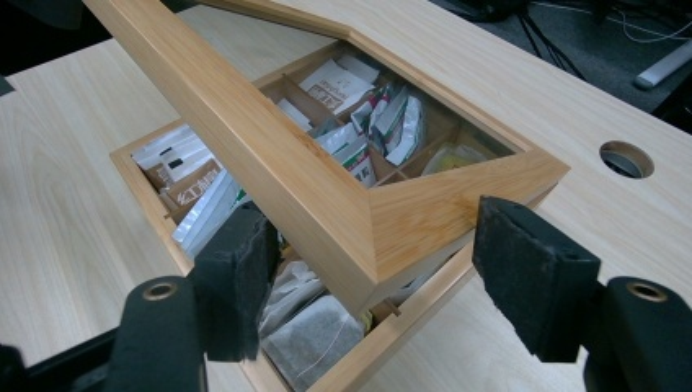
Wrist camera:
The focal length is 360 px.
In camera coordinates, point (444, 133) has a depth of 10.8 inches.
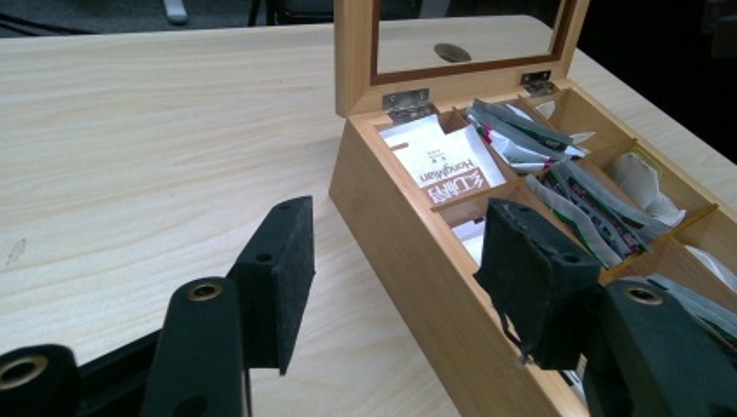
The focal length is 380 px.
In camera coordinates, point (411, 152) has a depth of 9.3 inches.
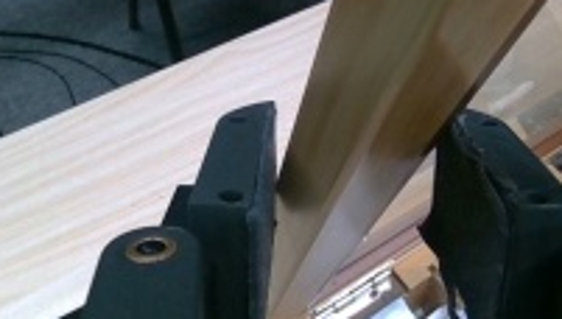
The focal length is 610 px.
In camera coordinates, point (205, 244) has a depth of 3.0 inches.
